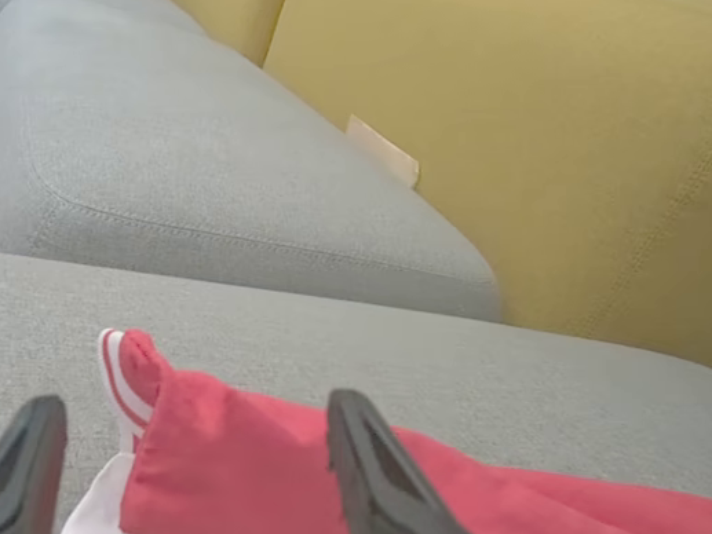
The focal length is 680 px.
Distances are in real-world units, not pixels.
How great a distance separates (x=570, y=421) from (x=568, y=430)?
0.047 ft

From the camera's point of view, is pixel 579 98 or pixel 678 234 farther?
pixel 579 98

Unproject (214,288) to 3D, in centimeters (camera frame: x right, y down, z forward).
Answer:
(-8.7, 1.2, 41.6)

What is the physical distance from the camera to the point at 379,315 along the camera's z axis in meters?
0.468

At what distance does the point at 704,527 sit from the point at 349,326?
0.206 meters

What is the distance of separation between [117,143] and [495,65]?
551mm

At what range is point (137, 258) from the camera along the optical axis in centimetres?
56.9

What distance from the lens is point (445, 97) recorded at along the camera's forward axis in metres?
1.063

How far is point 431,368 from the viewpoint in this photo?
0.411 meters

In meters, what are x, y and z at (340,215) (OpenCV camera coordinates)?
(-0.018, -0.053, 0.724)

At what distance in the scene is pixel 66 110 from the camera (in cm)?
69.6

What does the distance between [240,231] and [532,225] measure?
39.8cm

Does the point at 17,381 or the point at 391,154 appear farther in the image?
the point at 391,154

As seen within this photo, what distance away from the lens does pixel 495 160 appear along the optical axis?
95.3 cm

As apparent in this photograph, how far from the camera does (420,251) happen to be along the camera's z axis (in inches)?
29.78

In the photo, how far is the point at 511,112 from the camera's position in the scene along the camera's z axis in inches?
37.25

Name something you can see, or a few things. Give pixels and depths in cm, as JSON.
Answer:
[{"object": "yellow backrest", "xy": [591, 108], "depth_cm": 85.1}]

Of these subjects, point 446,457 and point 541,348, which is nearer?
point 446,457
